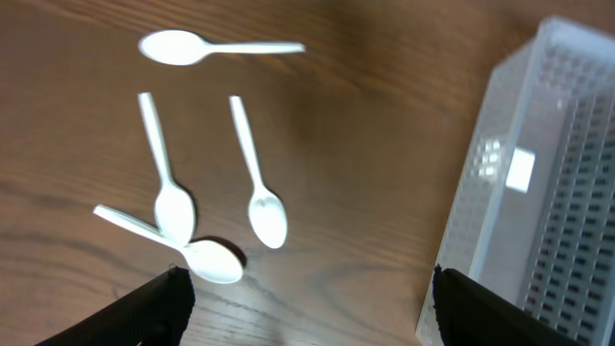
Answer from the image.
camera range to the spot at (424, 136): 0.358 meters
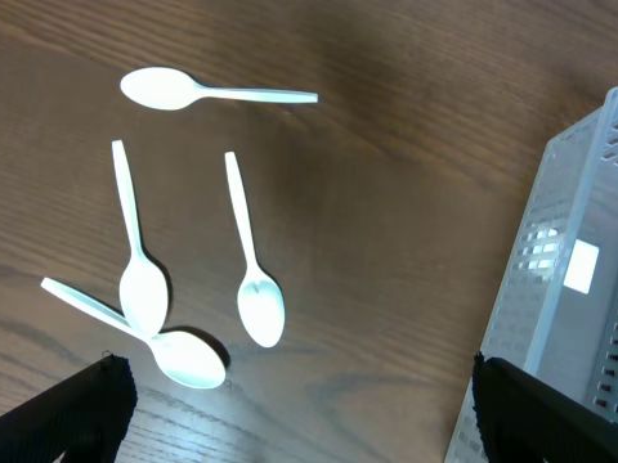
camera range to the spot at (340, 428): 0.348 meters
